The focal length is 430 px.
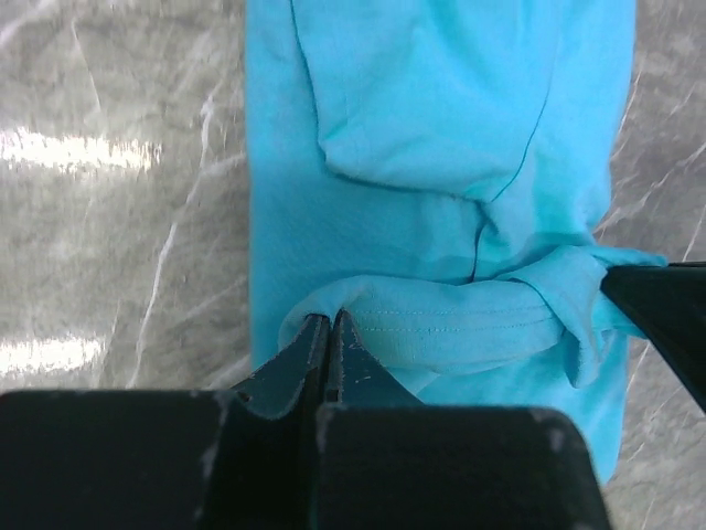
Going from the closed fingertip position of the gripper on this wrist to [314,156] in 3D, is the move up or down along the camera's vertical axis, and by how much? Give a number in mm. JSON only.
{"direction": "up", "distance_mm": 62}

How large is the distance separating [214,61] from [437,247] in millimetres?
116

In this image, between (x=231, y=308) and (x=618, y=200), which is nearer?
(x=231, y=308)

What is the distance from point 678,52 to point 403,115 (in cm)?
19.5

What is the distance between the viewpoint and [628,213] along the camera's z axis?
253 mm

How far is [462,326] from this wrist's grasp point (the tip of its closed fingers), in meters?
0.05

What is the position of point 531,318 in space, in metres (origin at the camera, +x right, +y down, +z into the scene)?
(0.074, 0.021, 0.176)

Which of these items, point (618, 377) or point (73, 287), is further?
point (618, 377)

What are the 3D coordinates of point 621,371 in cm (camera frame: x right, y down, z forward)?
(14.2, 5.5, 22.5)

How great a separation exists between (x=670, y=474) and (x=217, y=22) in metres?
0.40

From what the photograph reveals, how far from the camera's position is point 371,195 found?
18.3 cm

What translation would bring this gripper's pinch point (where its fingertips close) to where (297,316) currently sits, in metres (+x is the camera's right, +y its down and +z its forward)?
(-0.014, 0.000, 0.012)

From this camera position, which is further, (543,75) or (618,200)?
(618,200)

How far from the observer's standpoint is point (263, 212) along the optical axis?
0.560ft

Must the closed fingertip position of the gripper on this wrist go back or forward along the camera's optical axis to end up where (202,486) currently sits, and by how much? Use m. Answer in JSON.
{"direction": "back", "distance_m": 0.118}

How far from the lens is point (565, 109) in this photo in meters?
0.20

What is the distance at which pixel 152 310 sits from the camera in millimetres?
163

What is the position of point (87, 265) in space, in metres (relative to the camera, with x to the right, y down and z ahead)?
(-0.094, -0.001, 0.153)

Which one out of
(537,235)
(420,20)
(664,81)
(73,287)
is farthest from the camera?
(664,81)

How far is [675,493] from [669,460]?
0.03 m

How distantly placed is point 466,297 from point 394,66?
0.10 m

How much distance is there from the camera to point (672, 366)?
0.18 metres

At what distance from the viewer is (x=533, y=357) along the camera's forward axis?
202 mm

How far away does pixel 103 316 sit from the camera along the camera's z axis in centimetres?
15.7

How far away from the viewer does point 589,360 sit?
7.29 inches

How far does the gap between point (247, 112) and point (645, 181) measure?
0.765 ft

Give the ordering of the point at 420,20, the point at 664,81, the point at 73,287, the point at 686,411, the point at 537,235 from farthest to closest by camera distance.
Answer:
the point at 686,411 → the point at 664,81 → the point at 537,235 → the point at 420,20 → the point at 73,287
